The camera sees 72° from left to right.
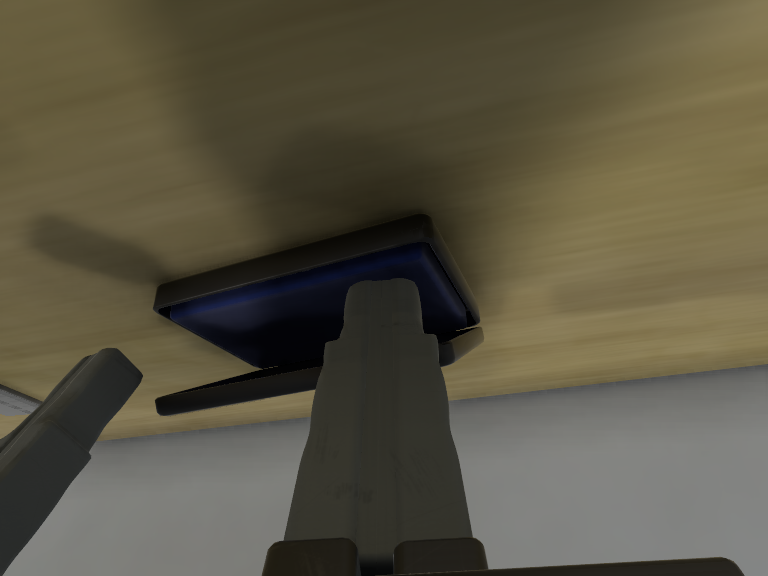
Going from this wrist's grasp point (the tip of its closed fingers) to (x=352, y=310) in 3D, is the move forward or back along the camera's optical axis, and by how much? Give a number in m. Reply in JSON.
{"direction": "back", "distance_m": 0.022}

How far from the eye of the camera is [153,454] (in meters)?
0.388

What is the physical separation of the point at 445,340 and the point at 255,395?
86 millimetres

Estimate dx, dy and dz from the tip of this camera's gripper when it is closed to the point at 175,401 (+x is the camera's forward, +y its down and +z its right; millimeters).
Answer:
(15, 34, -72)

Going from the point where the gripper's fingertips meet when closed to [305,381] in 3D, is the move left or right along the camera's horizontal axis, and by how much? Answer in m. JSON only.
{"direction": "left", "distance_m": 0.025}

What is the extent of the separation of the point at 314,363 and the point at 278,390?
73mm

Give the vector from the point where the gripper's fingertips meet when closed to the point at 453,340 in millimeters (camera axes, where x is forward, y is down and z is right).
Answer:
(-7, 11, 21)

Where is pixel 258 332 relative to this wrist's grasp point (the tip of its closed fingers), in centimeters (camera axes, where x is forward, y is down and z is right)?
(4.2, 1.3, -5.0)

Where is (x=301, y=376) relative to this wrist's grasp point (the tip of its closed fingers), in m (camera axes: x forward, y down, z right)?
(0.000, 0.023, -0.026)

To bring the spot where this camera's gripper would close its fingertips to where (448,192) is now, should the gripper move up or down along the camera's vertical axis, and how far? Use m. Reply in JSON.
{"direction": "up", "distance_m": 0.034}

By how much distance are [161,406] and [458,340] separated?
0.106 m

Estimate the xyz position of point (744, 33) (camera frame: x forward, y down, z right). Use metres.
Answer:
(0.118, -0.057, 0.080)

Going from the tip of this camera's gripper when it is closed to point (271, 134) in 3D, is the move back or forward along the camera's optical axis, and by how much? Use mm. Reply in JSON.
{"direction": "back", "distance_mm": 30}

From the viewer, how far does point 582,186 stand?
0.531ft

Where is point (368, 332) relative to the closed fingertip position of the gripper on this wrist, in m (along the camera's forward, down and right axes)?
(-0.036, 0.006, -0.004)

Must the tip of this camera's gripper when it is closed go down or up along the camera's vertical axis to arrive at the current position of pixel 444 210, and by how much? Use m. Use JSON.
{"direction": "up", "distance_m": 0.030}

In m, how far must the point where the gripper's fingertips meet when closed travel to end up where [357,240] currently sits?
0.023

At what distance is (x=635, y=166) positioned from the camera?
0.155m

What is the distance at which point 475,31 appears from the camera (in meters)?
0.114

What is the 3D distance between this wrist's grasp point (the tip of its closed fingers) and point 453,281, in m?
0.032
